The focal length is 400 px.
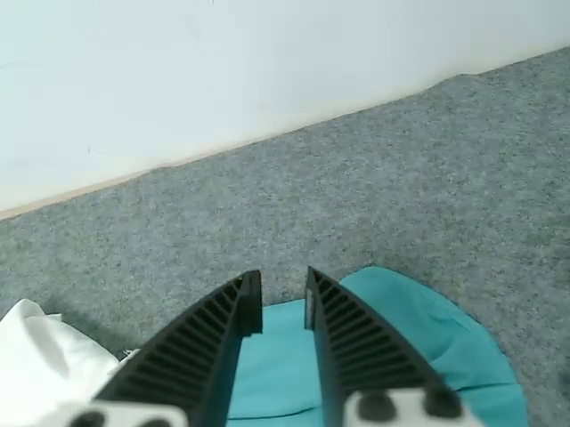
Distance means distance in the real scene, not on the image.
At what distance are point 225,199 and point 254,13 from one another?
203 millimetres

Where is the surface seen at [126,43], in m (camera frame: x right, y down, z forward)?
(-0.159, -0.174, 0.408)

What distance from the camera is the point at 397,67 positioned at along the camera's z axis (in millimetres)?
514

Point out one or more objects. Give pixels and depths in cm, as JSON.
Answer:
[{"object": "rumpled white cloth garment", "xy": [36, 351], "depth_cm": 35.3}]

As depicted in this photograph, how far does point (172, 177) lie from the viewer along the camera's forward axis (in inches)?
20.02

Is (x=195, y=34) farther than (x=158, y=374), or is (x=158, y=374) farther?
(x=195, y=34)

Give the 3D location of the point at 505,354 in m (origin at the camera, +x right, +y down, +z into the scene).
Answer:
(0.189, 0.119, 0.345)

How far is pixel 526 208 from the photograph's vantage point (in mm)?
419

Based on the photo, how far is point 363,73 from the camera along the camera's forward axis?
50.9 cm

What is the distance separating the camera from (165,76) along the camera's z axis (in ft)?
1.46

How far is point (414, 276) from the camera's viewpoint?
394 millimetres

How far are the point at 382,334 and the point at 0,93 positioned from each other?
469 millimetres

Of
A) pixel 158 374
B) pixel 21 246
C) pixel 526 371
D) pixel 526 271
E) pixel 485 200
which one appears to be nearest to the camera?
pixel 158 374

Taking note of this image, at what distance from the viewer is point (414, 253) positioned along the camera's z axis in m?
0.41

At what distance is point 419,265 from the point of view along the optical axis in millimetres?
399

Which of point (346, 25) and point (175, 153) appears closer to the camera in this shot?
point (346, 25)

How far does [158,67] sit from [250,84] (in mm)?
105

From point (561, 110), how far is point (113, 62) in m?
0.52
